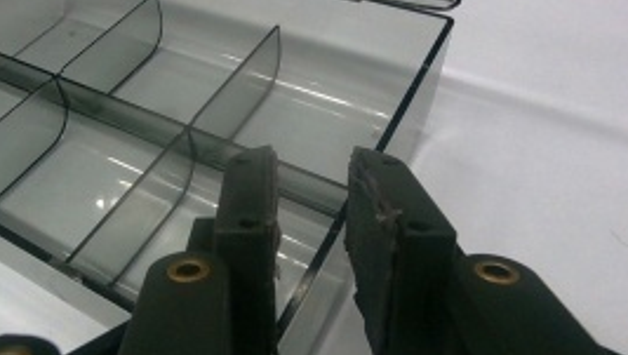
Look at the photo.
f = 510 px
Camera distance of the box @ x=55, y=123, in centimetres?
17.9

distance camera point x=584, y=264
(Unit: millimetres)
160

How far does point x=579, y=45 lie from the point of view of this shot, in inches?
8.9

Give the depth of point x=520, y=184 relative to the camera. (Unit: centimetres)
17.8

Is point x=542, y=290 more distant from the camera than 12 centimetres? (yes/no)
no

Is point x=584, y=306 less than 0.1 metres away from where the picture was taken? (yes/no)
no

